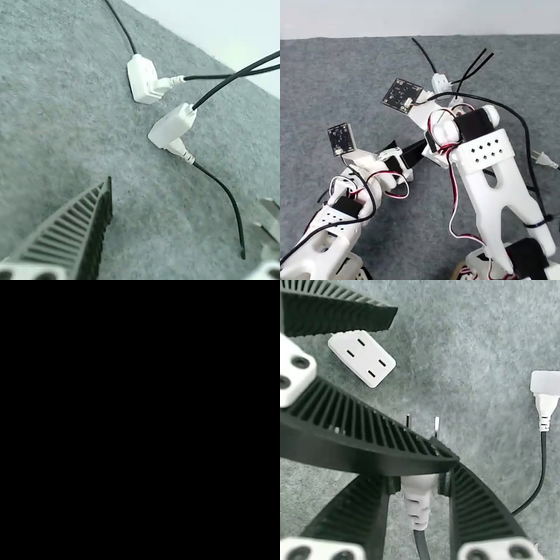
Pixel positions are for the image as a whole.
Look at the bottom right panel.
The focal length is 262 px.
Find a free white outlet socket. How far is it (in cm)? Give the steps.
Position in the image: (361, 356)
Opposite edges: (347, 367), (374, 340)
Size in pixels = √((374 - 347)² + (367 - 340)²) = 38 px
Physical size ≈ 3.0 cm
Distance from the camera = focal length · physical size / size in pixels = 262 · 3.0 / 38 = 20.7 cm
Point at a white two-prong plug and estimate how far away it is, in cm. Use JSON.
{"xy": [419, 498], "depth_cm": 12.6}
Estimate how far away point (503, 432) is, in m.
0.266
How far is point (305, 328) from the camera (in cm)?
12.6
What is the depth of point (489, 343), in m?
0.248
